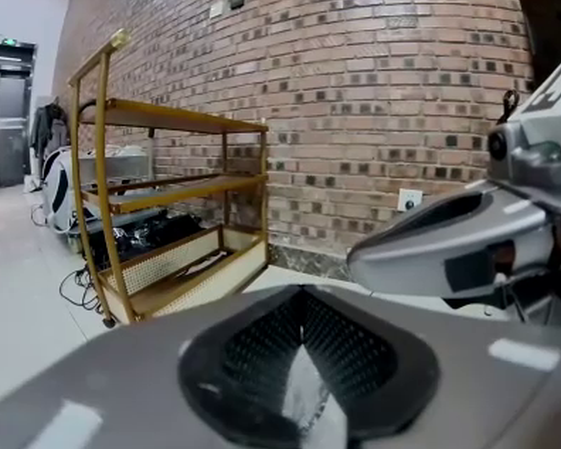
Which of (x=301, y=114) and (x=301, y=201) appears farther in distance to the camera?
(x=301, y=201)

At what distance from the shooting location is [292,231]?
1.01 metres

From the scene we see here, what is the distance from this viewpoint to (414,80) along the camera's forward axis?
587 mm

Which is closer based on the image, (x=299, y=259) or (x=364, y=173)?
(x=364, y=173)

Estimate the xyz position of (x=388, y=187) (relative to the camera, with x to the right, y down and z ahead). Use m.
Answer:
(0.419, -0.133, 0.761)

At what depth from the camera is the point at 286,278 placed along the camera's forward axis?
0.99 m

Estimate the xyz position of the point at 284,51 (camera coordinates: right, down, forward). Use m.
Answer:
(0.005, -0.756, 0.756)

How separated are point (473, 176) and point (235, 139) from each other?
105.4 centimetres

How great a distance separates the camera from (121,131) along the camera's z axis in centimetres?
148.5

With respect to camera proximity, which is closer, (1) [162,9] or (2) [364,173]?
(2) [364,173]

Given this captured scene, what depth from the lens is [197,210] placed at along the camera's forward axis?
125.7cm

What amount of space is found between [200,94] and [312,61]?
65.7 centimetres

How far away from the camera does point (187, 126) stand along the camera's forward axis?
670mm

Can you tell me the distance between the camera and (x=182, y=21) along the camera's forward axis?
936 millimetres

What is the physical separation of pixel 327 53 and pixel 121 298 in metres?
1.06

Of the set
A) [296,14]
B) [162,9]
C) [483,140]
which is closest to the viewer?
[483,140]

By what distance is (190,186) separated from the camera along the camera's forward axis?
2.185 feet

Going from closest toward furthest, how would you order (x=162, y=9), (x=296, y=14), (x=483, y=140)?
1. (x=483, y=140)
2. (x=296, y=14)
3. (x=162, y=9)

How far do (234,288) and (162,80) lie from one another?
1.35m

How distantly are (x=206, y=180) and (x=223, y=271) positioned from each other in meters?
0.40

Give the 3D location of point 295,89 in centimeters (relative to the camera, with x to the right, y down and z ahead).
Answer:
(5.8, -57.0, 79.6)

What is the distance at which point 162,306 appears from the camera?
1.725ft

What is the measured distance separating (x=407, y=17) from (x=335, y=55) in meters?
0.34
